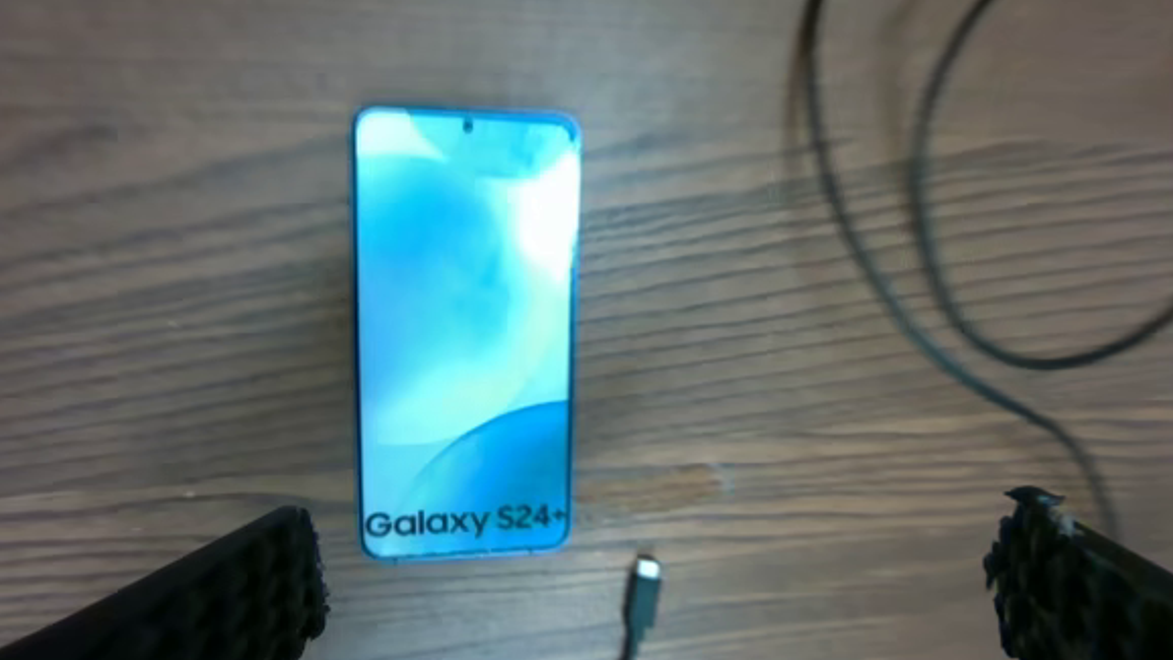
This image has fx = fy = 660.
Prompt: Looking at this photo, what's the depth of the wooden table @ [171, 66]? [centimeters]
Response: Estimated at 20.7 centimeters.

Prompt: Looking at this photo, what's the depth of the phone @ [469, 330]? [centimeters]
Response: Estimated at 22.9 centimeters.

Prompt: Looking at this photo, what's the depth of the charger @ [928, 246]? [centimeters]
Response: Estimated at 27.7 centimeters.

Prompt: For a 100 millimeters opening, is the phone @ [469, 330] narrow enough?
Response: Yes

